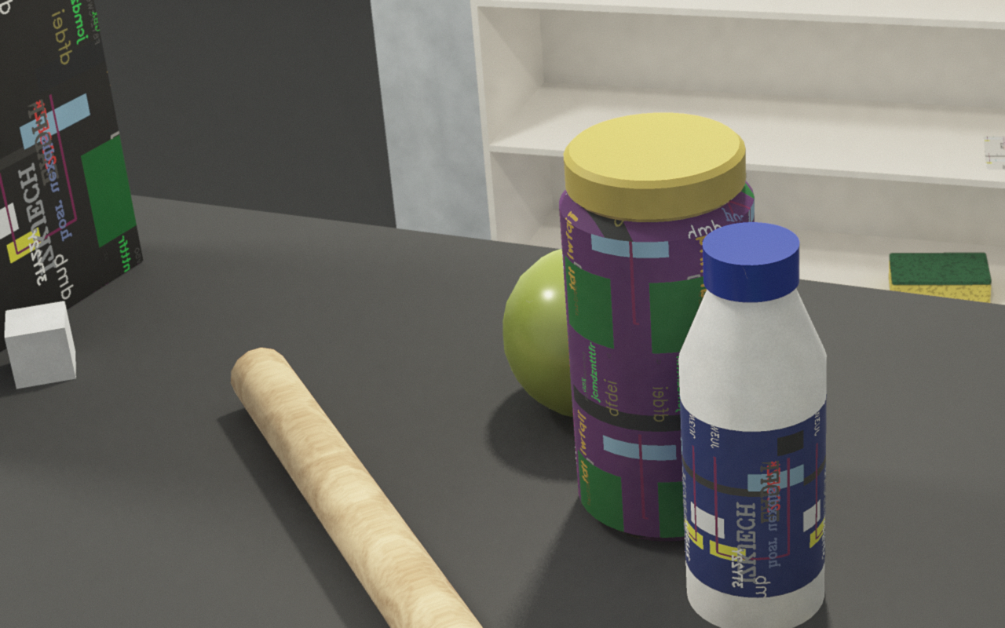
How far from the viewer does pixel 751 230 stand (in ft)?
1.895

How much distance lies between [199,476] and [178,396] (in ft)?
0.219

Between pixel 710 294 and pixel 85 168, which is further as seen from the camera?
pixel 85 168

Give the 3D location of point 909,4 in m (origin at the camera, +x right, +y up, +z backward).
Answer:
(0.410, 0.312, -1.844)

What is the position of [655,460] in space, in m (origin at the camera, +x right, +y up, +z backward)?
(0.054, -0.051, -0.639)

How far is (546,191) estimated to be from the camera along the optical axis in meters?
2.245

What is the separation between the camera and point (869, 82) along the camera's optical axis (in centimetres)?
206.0

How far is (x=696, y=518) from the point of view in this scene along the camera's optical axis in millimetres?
605

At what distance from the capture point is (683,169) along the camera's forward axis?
1.964 ft

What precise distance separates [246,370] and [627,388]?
192 millimetres

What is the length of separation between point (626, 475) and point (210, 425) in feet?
0.656

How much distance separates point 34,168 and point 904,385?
0.395m

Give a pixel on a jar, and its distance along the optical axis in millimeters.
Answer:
(639, 300), 610 millimeters

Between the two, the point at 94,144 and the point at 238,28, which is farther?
the point at 238,28

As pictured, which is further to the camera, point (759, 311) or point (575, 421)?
point (575, 421)

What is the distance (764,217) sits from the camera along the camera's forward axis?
2.185 metres

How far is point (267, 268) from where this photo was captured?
88.5 centimetres

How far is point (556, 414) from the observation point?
74.5cm
